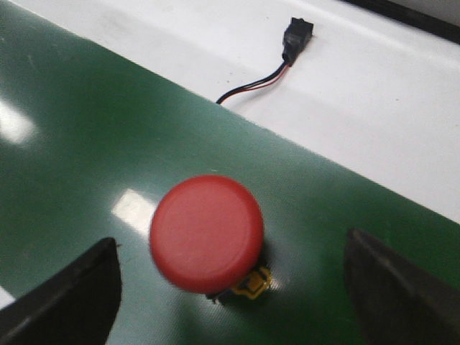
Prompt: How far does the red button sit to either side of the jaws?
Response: Left: 0.009 meters.

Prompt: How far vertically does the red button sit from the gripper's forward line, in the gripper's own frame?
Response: Up: 0.014 meters.

